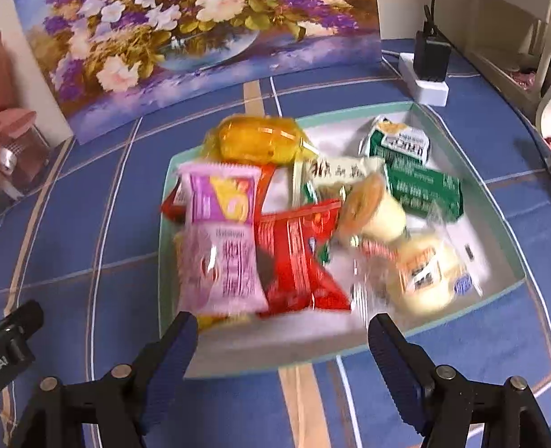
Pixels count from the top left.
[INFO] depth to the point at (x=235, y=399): 0.178 m.
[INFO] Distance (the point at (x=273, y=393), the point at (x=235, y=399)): 0.030 m.
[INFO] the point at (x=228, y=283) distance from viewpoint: 0.166 m.
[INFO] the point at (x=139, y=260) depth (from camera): 0.265 m.
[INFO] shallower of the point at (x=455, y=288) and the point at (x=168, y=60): The point at (x=455, y=288).
